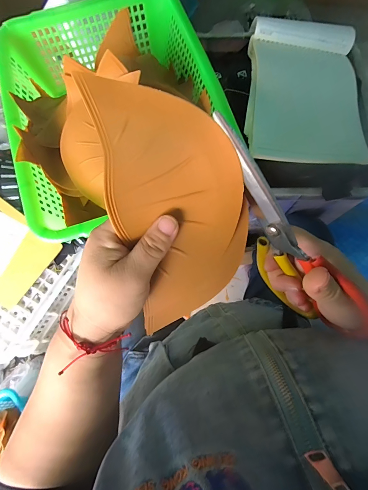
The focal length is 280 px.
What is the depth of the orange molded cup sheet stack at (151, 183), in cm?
21.3
